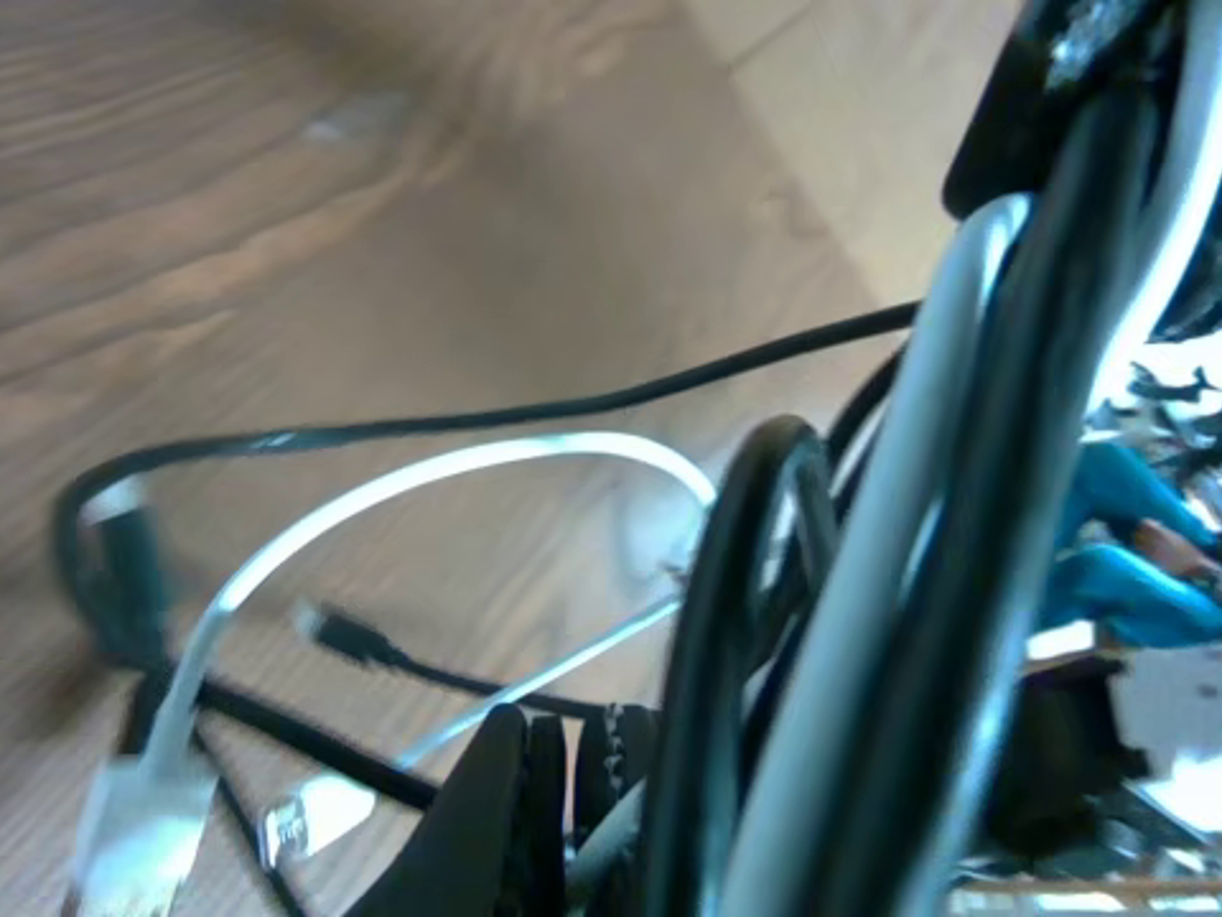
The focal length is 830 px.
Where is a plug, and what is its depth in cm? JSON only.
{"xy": [176, 785], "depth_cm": 22.0}
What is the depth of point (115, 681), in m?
0.238
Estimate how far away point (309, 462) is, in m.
0.312
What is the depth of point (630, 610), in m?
0.412
